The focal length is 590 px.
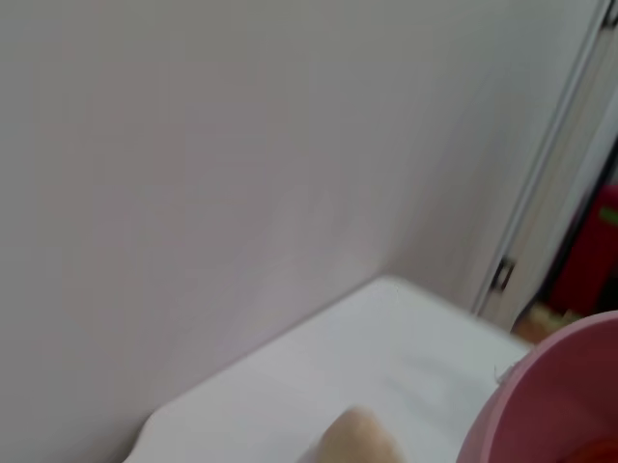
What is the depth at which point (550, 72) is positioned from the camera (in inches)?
38.94

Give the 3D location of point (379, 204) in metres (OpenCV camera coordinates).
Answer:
(0.081, -0.031, 0.624)

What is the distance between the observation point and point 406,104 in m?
0.570

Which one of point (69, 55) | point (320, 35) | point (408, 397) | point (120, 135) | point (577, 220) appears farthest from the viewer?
point (577, 220)

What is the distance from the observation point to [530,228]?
66.07 inches

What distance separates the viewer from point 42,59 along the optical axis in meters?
0.250

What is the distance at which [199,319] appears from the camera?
1.421 feet

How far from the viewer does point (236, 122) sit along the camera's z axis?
1.220ft

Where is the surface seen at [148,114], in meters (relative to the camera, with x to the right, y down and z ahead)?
(-0.081, -0.063, 0.310)

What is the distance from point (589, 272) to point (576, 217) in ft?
0.659

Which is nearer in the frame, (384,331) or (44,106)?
(44,106)

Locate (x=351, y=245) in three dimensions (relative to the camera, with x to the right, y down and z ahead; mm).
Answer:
(52, 12, 612)

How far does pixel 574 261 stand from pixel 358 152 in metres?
1.640

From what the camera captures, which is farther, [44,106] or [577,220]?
[577,220]

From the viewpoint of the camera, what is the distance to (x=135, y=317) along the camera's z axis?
372 mm

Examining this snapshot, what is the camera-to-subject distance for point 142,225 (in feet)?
1.121

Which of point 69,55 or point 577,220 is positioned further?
point 577,220

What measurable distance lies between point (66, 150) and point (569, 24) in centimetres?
92.2

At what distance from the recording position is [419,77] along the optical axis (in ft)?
1.869

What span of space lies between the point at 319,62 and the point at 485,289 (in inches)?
39.28

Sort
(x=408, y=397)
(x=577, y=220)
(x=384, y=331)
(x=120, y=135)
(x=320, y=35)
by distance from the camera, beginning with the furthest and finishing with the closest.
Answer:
1. (x=577, y=220)
2. (x=384, y=331)
3. (x=408, y=397)
4. (x=320, y=35)
5. (x=120, y=135)

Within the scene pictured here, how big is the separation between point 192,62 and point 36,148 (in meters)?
0.097

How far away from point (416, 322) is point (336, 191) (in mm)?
205
